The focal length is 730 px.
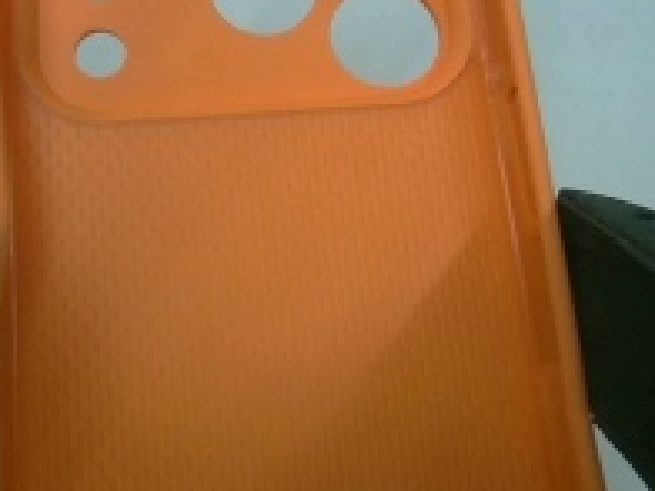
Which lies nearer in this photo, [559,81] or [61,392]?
[61,392]

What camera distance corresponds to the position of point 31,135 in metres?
0.089

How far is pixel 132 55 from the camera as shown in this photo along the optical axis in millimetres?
94

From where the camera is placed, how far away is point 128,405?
0.087m

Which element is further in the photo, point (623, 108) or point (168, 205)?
point (623, 108)

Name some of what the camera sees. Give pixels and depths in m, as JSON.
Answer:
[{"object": "case", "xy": [265, 252], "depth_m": 0.093}]

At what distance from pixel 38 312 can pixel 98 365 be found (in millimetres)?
10

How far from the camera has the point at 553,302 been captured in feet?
0.303

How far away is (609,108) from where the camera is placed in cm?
18.3

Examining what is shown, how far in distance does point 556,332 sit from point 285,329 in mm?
32

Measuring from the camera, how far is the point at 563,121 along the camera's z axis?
0.180 meters

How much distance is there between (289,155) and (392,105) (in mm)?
15

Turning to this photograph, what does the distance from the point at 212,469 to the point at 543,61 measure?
5.51 inches

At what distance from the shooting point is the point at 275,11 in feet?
0.613

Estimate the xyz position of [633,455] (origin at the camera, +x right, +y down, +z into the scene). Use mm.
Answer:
(31, 22, 84)

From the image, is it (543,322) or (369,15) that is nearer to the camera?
(543,322)

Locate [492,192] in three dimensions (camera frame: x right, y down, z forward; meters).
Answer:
(0.020, -0.007, 0.096)

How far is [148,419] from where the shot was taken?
0.285ft
